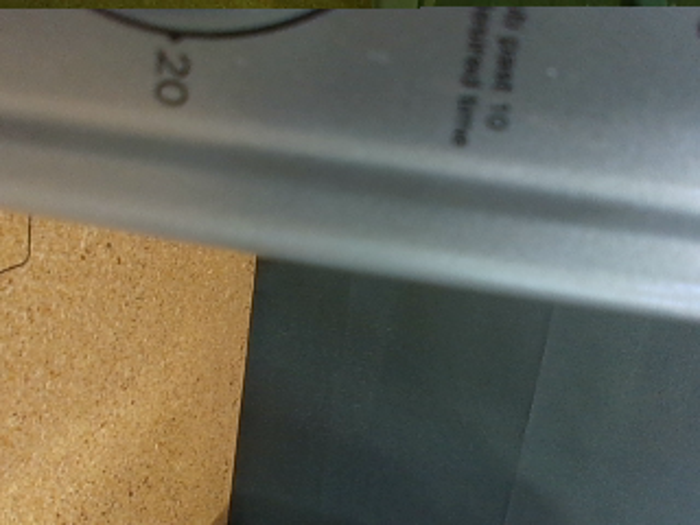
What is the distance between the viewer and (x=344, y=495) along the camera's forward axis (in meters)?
0.471

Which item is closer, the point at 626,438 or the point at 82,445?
the point at 82,445

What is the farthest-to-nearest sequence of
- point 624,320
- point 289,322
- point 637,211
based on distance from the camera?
point 289,322, point 624,320, point 637,211

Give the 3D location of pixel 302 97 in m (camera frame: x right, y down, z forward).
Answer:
(-0.005, -0.013, 0.053)

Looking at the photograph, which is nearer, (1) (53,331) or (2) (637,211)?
(2) (637,211)

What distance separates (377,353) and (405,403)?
39 millimetres

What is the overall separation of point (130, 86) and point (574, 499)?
443 mm

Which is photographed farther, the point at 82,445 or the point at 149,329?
the point at 149,329

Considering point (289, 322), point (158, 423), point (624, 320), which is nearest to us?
point (158, 423)

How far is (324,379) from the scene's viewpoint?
455 millimetres

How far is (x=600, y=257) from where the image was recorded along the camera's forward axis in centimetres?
5.4

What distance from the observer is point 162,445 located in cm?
35.3

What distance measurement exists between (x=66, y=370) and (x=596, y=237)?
242 millimetres

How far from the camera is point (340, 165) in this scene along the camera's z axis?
0.178ft

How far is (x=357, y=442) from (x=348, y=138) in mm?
428

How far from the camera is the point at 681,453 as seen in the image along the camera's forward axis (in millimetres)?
409

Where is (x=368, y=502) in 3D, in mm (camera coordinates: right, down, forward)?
(6, 169, 468)

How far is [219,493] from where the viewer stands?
0.465 meters

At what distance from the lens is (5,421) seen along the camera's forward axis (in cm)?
22.4

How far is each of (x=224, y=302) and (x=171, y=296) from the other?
75 millimetres

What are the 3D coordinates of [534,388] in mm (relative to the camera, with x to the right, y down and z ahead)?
(109, 81, 421)

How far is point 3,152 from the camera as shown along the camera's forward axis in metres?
0.057

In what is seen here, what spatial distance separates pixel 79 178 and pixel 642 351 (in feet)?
1.303
